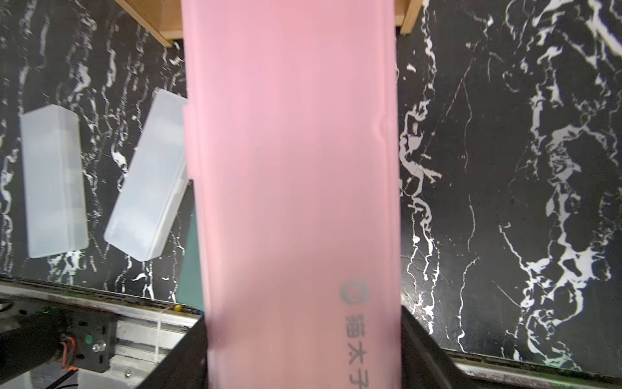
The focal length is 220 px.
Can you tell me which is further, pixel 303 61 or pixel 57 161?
pixel 57 161

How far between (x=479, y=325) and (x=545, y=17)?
1.005ft

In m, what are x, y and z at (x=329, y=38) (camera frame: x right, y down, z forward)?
(0.010, -0.054, 0.079)

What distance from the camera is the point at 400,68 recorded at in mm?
252

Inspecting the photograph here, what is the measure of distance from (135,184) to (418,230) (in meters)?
0.35

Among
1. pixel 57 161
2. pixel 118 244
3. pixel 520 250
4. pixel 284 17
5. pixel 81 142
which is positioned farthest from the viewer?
pixel 81 142

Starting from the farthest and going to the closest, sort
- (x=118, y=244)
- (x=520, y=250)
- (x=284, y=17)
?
(x=118, y=244)
(x=520, y=250)
(x=284, y=17)

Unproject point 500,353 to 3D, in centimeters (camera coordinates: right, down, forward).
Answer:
(20.0, 14.7, 21.9)

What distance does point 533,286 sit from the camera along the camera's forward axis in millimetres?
217

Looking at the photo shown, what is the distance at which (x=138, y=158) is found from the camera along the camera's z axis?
0.29 meters

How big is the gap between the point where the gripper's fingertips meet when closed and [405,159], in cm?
21.1

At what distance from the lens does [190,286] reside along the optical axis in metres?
0.26

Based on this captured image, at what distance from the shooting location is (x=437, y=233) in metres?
0.24

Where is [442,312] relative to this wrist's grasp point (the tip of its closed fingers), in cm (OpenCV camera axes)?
(14.8, 6.3, 13.5)

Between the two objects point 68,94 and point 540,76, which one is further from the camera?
point 68,94

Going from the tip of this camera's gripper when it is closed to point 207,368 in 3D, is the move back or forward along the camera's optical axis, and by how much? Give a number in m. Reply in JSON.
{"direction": "back", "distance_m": 0.018}

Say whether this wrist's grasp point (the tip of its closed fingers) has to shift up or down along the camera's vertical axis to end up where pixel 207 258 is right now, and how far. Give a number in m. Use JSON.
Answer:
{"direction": "up", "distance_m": 0.029}

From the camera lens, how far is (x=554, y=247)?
0.21 m

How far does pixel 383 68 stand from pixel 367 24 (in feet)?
0.05

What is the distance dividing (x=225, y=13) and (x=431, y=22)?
0.901 feet

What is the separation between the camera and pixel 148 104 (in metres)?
0.32

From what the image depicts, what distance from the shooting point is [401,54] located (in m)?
0.25

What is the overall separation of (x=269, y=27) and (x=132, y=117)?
346mm

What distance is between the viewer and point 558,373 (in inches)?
8.25

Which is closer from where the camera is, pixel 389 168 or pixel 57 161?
pixel 389 168

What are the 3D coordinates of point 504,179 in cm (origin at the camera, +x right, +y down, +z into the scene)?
(21.1, -1.7, 22.7)
